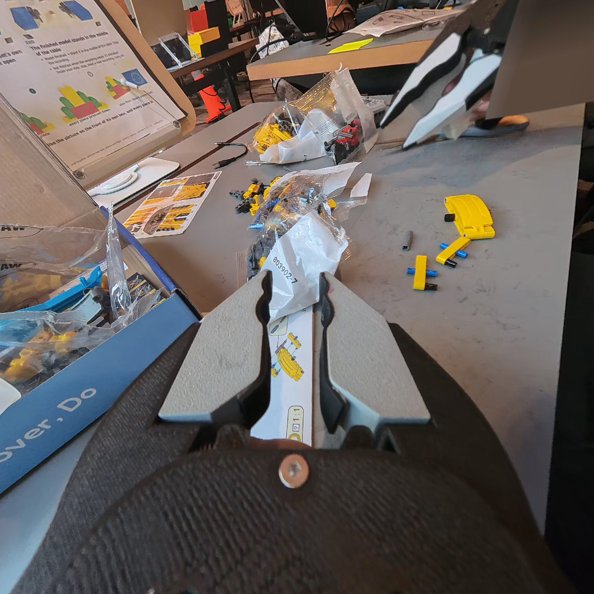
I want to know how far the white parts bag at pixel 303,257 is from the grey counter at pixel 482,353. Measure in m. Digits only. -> 0.142
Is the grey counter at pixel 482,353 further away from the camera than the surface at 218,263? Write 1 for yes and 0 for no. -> 0
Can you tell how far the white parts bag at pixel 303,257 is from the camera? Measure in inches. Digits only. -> 7.6
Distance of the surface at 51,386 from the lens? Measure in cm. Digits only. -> 15.3
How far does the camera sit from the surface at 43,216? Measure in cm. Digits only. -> 28.8
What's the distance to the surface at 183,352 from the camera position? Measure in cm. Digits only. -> 8.2
